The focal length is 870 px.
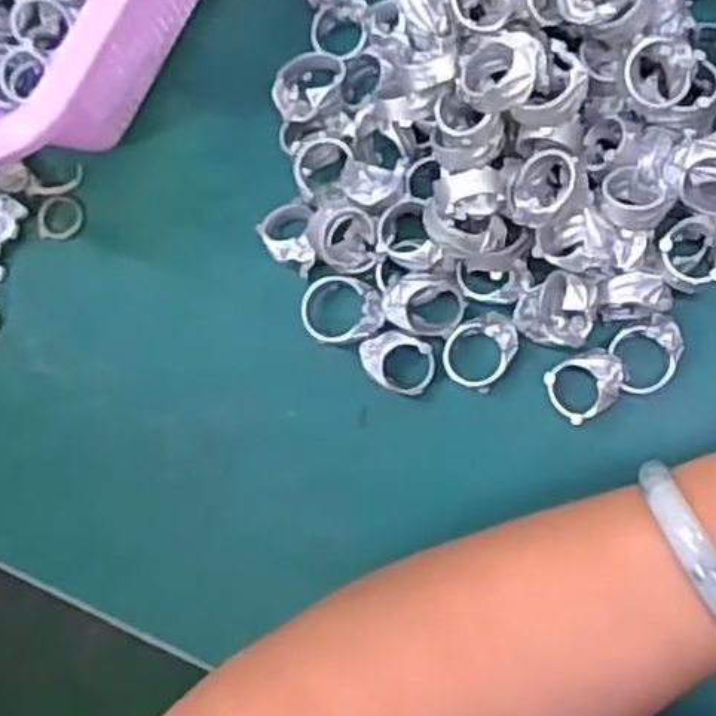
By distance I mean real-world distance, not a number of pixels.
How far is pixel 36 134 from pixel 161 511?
5.81 inches

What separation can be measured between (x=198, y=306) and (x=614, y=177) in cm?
17.1

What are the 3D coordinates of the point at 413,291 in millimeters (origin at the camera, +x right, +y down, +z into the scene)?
(22, -24, 320)

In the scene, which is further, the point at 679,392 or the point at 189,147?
the point at 189,147

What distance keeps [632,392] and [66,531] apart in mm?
226

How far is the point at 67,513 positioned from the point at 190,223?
0.408 feet

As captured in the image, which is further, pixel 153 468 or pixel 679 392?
pixel 153 468

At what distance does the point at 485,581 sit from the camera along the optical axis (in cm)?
26.5

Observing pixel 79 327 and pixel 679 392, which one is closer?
pixel 679 392

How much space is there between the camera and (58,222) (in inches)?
14.96

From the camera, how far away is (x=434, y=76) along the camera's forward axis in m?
0.29

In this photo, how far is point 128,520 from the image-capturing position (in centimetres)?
36.1

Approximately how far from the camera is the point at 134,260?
372 millimetres

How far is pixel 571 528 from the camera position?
26.7 centimetres

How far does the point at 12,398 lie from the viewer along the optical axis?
0.37 m

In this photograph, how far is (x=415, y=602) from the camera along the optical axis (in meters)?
0.27

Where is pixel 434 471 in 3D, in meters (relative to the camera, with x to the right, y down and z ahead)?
(0.030, 0.043, 0.328)

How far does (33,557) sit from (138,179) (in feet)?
0.52

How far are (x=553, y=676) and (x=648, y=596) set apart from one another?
0.04 m

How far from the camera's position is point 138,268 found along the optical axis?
37.1 cm

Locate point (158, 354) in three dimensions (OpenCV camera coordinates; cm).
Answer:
(-7.7, -0.2, 36.4)
